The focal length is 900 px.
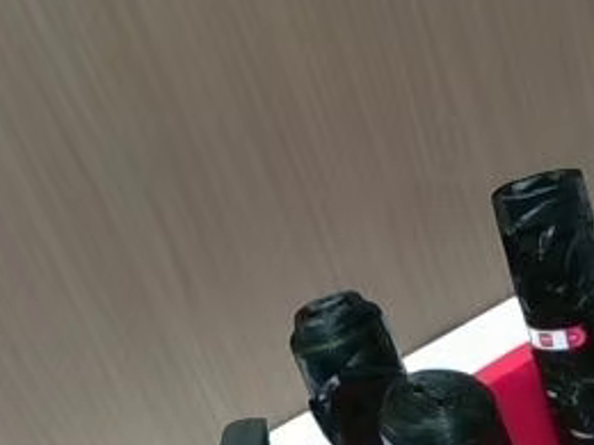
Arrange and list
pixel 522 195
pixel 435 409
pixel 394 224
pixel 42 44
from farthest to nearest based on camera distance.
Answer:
pixel 394 224
pixel 42 44
pixel 522 195
pixel 435 409

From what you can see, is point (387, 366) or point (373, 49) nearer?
point (387, 366)

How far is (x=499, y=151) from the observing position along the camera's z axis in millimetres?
626

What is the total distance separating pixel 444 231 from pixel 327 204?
9.3 centimetres

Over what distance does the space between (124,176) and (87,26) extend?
89 mm

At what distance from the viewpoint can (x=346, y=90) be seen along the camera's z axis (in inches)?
22.63

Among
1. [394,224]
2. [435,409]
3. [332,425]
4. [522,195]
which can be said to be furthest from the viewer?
[394,224]

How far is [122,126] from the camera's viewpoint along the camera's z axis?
21.06 inches

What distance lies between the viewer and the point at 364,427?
382mm

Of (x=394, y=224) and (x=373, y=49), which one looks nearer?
(x=373, y=49)

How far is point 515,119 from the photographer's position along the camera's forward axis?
624mm

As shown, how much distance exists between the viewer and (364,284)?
0.618 metres

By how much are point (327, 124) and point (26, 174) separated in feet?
0.593

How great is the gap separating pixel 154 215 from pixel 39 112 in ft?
0.291

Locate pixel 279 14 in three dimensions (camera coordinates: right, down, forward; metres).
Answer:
(-0.010, -0.127, 0.547)

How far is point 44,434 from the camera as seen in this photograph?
0.568m

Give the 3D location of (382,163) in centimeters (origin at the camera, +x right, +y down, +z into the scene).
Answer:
(5.8, -4.0, 59.8)

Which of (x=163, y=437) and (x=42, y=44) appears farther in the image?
(x=163, y=437)

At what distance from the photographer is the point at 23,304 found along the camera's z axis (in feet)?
1.782

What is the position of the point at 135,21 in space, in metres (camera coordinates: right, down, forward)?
(-0.091, -0.115, 0.521)

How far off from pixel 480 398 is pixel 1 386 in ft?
1.115

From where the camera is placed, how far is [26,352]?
551 millimetres

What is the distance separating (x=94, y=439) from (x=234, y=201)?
16.6 centimetres
